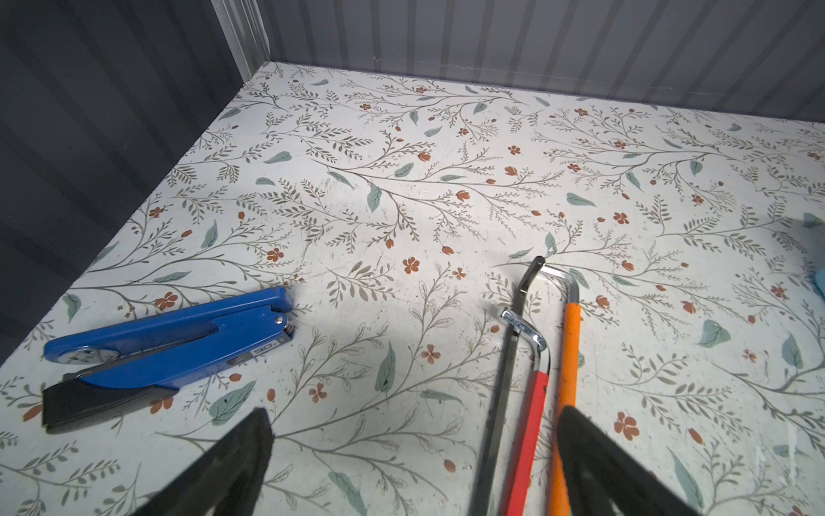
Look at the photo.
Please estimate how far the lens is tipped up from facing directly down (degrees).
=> 35
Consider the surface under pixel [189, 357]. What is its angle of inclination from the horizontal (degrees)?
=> 10
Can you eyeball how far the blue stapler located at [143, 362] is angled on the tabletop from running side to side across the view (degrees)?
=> 17
